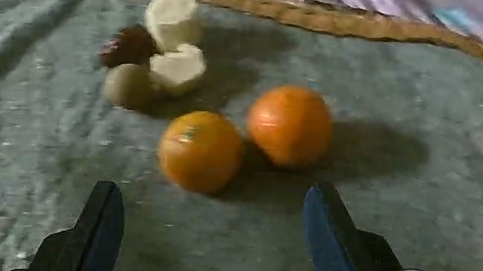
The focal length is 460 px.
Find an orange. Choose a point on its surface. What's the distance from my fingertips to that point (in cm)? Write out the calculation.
Where the fingertips would meet: pixel (211, 204), depth ≈ 12.9 cm
Orange: pixel (200, 149), depth ≈ 17.7 cm
Forward = object depth − fingertip depth = 17.7 − 12.9 = 4.8 cm
Right of the fingertips ≈ -0.4 cm
Down from the fingertips ≈ -0.9 cm
Distance = √(forward² + right² + down²) = √(4.8² + (-0.4)² + (-0.9)²) = 4.9 cm
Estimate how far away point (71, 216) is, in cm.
18.7
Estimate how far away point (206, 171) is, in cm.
17.6
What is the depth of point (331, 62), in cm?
22.9
